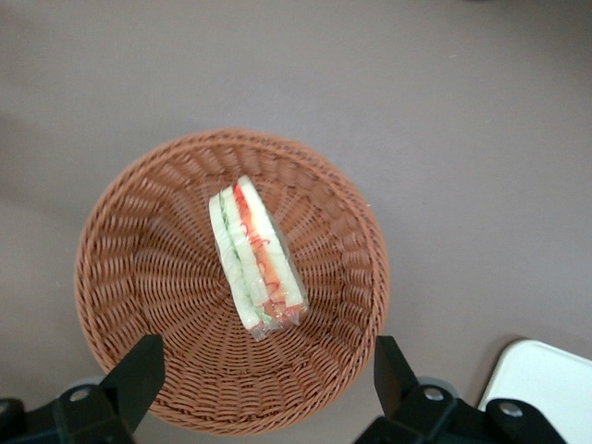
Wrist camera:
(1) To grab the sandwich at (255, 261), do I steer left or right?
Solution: Left.
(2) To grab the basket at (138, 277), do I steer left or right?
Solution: Left.
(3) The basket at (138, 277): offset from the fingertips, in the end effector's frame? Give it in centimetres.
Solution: Left by 15.4 centimetres, down by 3.5 centimetres, forward by 20.7 centimetres.
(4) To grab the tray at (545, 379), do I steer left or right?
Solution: Right.
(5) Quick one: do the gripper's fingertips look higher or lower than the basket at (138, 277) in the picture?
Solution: Lower.
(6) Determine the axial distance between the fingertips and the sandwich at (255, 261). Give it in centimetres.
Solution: 12.2 centimetres.
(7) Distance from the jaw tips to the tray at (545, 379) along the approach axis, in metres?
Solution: 0.228 metres.
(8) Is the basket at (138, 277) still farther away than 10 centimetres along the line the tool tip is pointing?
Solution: Yes.
